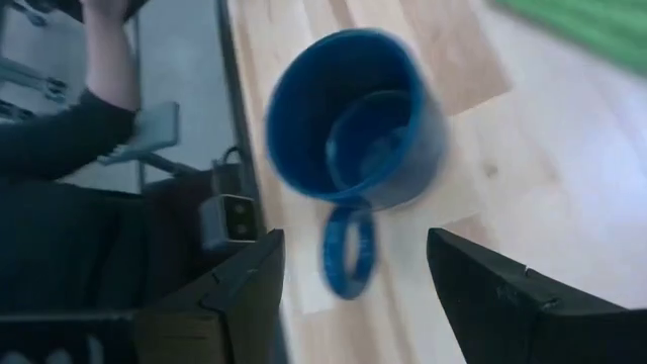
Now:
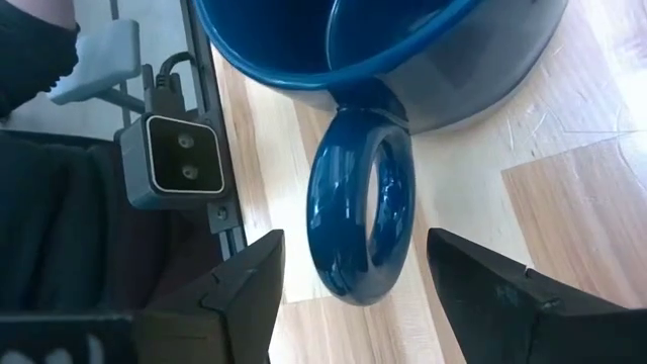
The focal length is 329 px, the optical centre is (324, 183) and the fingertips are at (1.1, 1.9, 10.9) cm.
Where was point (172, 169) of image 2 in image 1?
[232, 227]
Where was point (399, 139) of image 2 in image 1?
[365, 214]
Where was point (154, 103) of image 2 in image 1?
[221, 185]
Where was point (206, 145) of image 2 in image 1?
[250, 211]
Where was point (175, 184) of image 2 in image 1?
[233, 236]
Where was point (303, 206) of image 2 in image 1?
[316, 255]
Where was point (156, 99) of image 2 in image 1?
[222, 182]
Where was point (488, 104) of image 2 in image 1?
[415, 195]
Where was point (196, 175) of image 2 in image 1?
[244, 230]
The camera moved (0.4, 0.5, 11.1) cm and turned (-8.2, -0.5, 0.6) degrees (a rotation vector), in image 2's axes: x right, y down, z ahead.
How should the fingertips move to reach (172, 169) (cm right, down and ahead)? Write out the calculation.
Match in image 1: (232, 227)
Lens distortion: small
With the camera's turn undone = (232, 227) rotated by (8.2, 0.5, -0.6) degrees = (236, 181)
Shift in x = 236 - 172 = 64 px
Pixels from centre = 236 - 324 = -88 px
Depth = (focal length * move right - pixels from centre * move ahead) / shift = (329 * 0.4 - (-88) * 11.1) / 64 = (131.6 - (-976.8)) / 64 = 1108.4 / 64 = 17.3 cm
Right of the camera = (x - centre x) * depth / focal length = (172 - 324) * 17.3 / 329 = -8.0 cm
Down from the camera = (y - centre y) * depth / focal length = (169 - 183) * 17.3 / 329 = -0.7 cm
From the fingertips = (right, down, depth) - fingertips = (-8.0, -0.7, 17.3) - (1.1, 1.9, 10.9) = (-9.1, -2.6, 6.4) cm
Would closing now pinch that exact spot? no
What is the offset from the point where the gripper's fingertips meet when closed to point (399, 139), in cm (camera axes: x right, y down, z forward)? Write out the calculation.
Match in image 1: (365, 214)
Lens distortion: small
With the camera's turn undone = (365, 214) rotated by (8.2, 0.5, -0.6) degrees = (368, 166)
Shift in x = 368 - 399 = -31 px
Pixels from centre = 368 - 324 = 44 px
Depth = (focal length * move right - pixels from centre * move ahead) / shift = (329 * 0.4 - 44 * 11.1) / (-31) = (131.6 - 488.4) / (-31) = -356.8 / (-31) = 11.5 cm
Right of the camera = (x - centre x) * depth / focal length = (399 - 324) * 11.5 / 329 = 2.6 cm
Down from the camera = (y - centre y) * depth / focal length = (139 - 183) * 11.5 / 329 = -1.5 cm
From the fingertips = (right, down, depth) - fingertips = (2.6, -1.5, 11.5) - (1.1, 1.9, 10.9) = (1.5, -3.4, 0.6) cm
Would closing now pinch that exact spot? no
